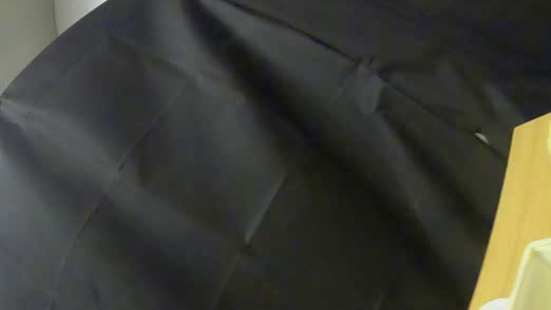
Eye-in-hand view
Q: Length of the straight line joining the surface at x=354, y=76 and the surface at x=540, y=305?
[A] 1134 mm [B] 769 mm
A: B
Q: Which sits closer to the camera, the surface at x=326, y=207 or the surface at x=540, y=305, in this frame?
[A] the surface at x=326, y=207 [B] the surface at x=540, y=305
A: B
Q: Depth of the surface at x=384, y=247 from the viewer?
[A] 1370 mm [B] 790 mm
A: B
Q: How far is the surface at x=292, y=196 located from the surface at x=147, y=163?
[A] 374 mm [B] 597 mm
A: A
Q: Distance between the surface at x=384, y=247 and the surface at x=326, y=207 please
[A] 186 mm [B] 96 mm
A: A
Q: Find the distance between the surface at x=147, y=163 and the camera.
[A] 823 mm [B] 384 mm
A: A
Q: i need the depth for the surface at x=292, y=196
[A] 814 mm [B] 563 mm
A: A
